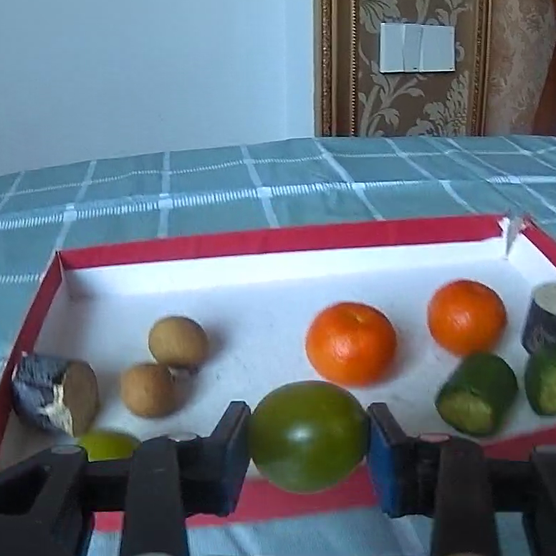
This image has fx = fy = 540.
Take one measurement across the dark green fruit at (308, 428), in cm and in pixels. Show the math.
Physical span ≈ 3.0 cm
Edges: (308, 381), (308, 493)
Span in pixels = 493 - 381 = 112 px
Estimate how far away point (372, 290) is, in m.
0.336
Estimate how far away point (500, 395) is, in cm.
22.1
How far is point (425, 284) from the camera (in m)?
0.344
